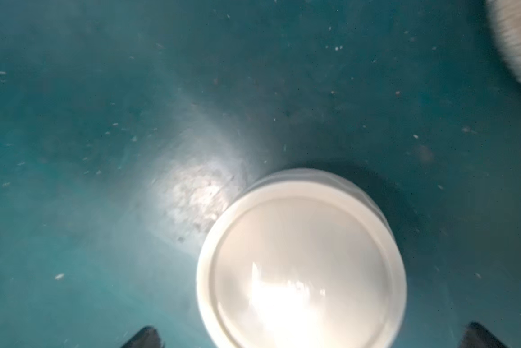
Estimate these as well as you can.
In the gripper frame, how far must I translate up or down so I'm aligned with the lid seen at (300,271) in cm?
Up by 0.7 cm.
how far is the lid seen at (300,271) in front of gripper along the direction its pointing
[1] 2.3 cm [2] 0.6 cm [3] 1.2 cm [4] 4.5 cm
[1] 2.3 cm
